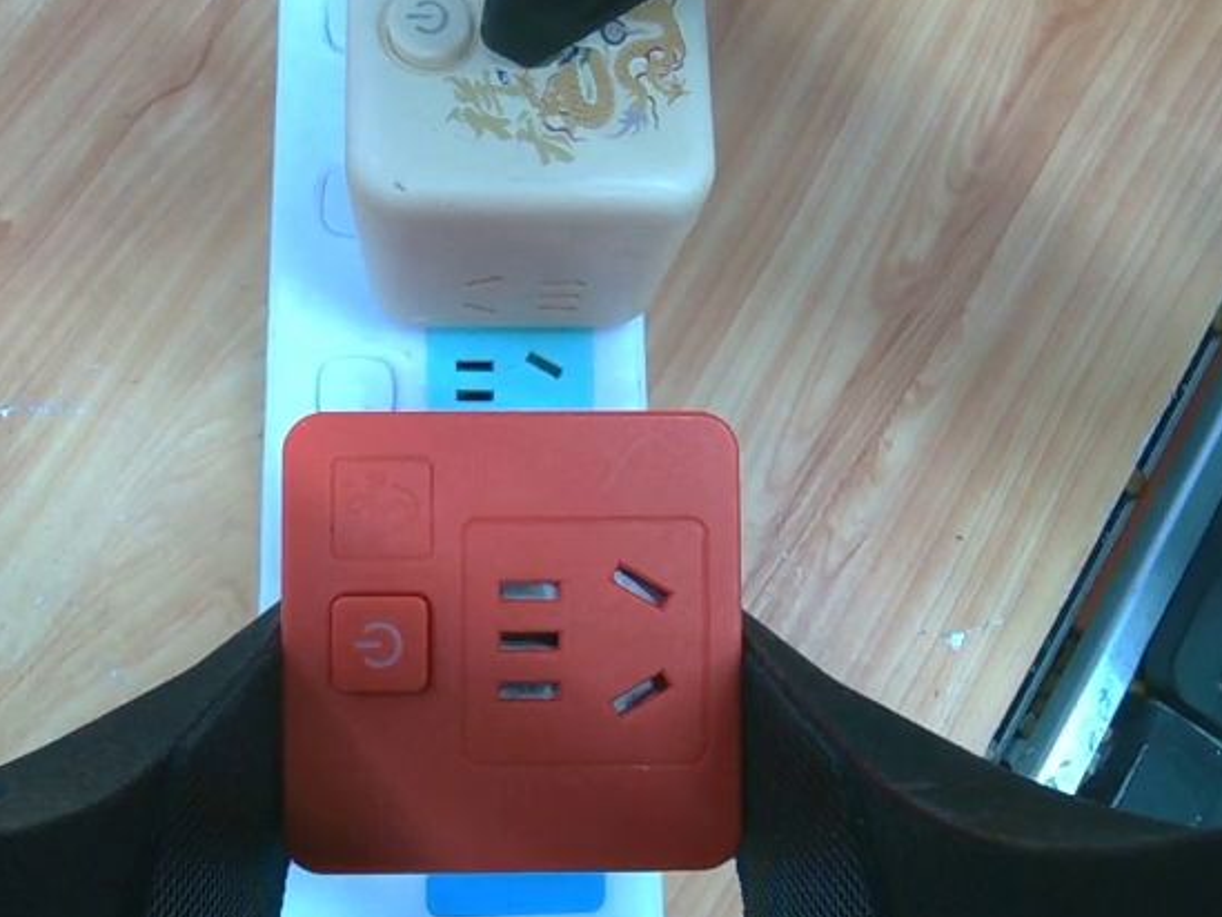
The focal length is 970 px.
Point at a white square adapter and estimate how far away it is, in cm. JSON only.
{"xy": [530, 170], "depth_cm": 14.1}
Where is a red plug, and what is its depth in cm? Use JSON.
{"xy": [517, 541], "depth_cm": 12.2}
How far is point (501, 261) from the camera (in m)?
0.157
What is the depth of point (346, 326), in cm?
19.6
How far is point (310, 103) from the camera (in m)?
0.202
